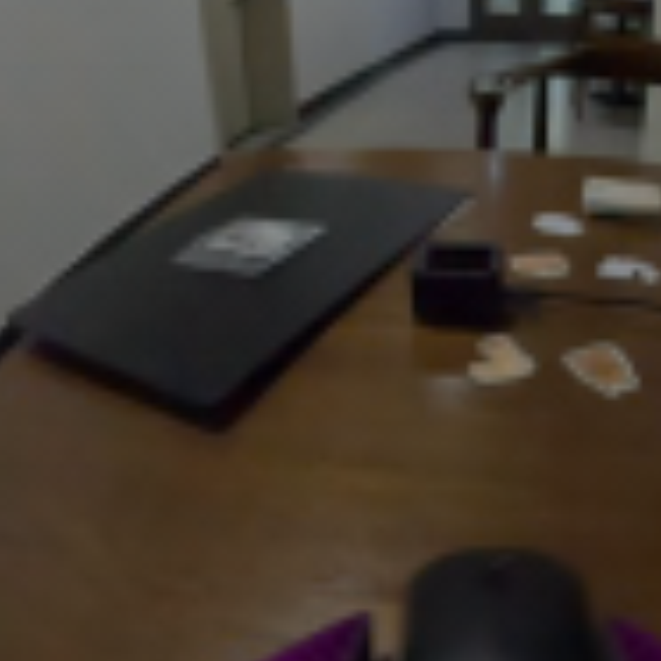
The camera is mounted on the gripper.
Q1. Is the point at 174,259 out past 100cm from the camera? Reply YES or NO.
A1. NO

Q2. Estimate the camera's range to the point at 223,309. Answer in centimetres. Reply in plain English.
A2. The distance between the lens and the point at 223,309 is 37.9cm.

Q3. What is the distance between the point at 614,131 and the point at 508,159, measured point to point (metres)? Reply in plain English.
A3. Measured in 3D, the distance from the point at 614,131 to the point at 508,159 is 3.531m.

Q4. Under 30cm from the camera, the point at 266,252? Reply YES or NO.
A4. NO

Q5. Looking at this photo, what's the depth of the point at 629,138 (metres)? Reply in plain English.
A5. From the viewpoint of this photo, the point at 629,138 is 3.396m away.

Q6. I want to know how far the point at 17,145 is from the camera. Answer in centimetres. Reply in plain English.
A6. Along the camera's viewing axis, the point at 17,145 is 186.7cm out.

